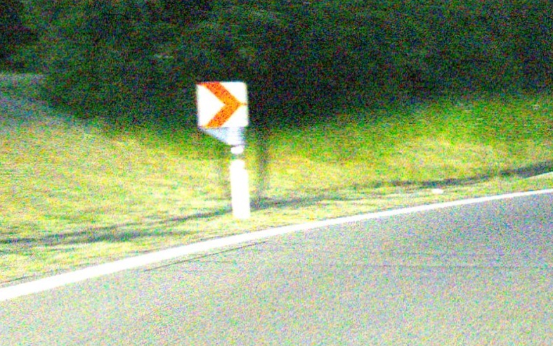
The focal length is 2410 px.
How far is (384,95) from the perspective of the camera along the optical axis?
1591 inches

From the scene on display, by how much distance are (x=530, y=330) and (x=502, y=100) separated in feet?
106

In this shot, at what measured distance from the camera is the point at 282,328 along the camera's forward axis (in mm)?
15939

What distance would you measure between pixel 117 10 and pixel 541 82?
13.3m

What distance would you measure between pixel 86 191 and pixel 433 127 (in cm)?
1529

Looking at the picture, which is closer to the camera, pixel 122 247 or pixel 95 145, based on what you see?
pixel 122 247

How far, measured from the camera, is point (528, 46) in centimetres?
5517

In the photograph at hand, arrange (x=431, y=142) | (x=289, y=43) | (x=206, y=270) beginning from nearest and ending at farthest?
1. (x=206, y=270)
2. (x=289, y=43)
3. (x=431, y=142)

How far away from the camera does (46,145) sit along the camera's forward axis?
33425mm

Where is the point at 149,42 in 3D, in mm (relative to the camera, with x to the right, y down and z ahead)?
(-1942, -1978, 36900)

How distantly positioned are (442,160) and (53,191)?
1442 centimetres

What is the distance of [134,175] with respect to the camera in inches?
1308

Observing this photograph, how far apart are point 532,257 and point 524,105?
2581cm

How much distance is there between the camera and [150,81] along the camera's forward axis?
120 feet

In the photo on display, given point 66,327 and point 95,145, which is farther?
point 95,145

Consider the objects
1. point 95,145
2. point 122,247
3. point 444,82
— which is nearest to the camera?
point 122,247

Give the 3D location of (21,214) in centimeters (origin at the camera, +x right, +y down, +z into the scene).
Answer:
(-290, 46, 2763)

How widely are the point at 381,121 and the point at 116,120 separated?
5.50 meters

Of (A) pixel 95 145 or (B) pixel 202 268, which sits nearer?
(B) pixel 202 268

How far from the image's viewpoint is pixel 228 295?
1839cm

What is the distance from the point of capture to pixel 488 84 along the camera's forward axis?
47829mm

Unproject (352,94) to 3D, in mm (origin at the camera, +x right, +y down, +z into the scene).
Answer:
(1256, -1283, 39729)

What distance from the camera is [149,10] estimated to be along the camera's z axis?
119 ft
